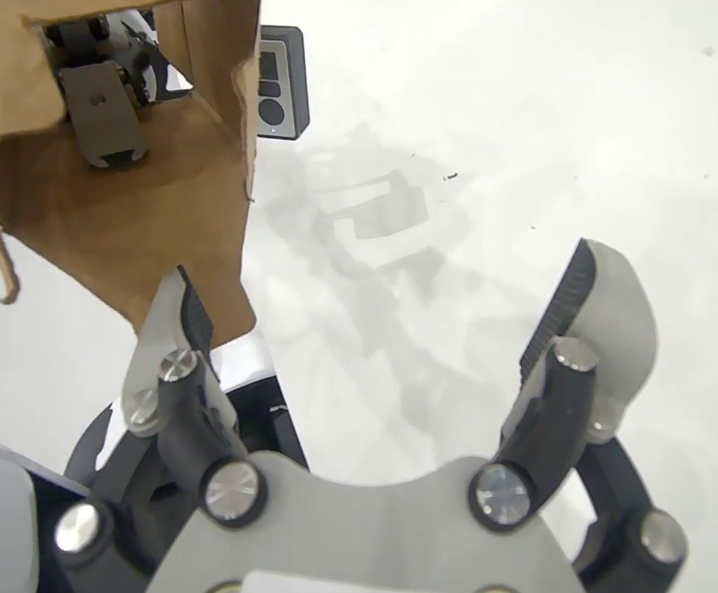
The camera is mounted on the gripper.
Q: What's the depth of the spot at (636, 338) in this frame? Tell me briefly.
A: The spot at (636, 338) is at a depth of 73 millimeters.
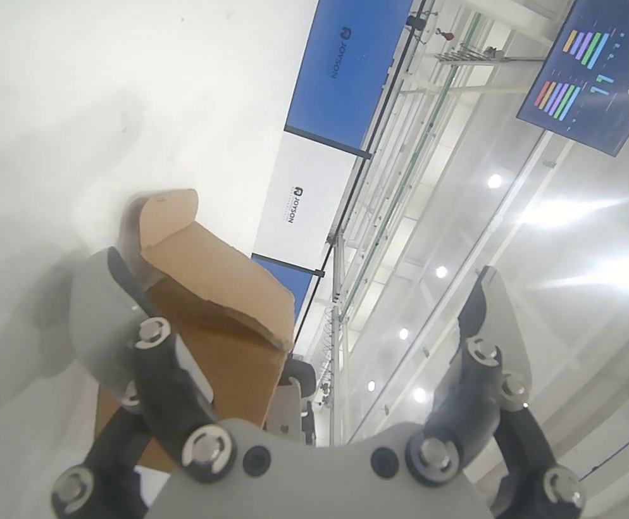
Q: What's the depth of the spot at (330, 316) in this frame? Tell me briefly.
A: The spot at (330, 316) is at a depth of 7784 millimeters.
